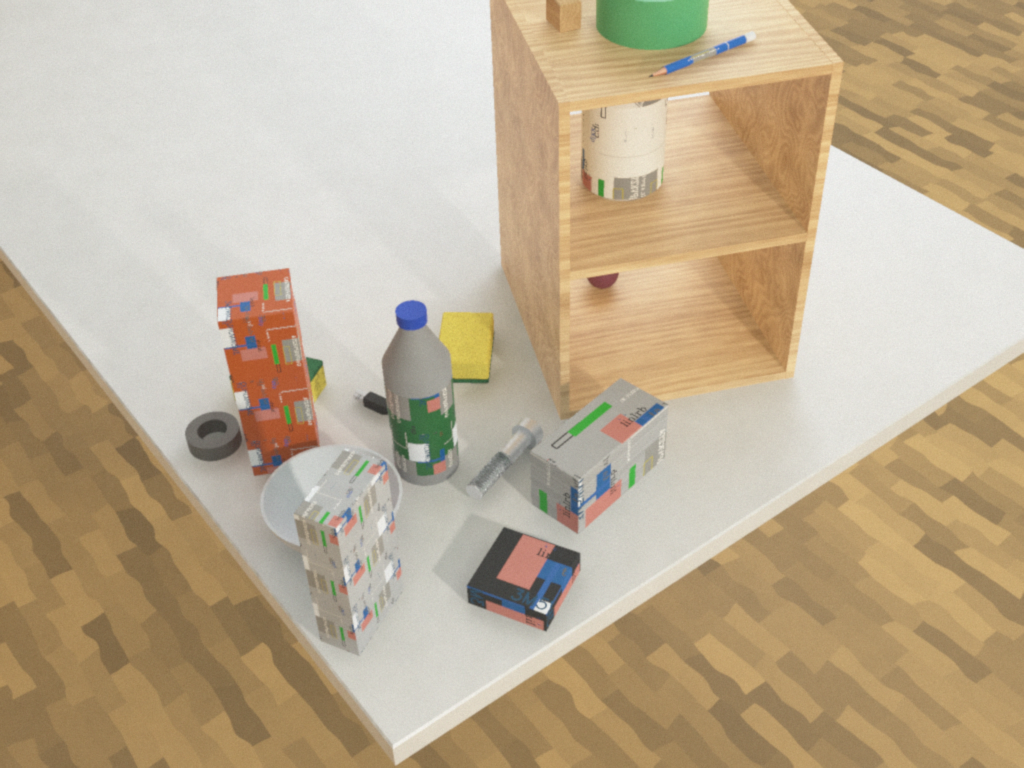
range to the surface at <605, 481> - 1.2 m
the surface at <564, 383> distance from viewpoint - 1.3 m
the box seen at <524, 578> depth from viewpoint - 1.2 m
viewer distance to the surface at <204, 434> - 1.4 m
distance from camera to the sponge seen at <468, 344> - 1.4 m
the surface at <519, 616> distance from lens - 1.2 m
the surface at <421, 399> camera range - 1.2 m
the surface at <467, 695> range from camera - 1.1 m
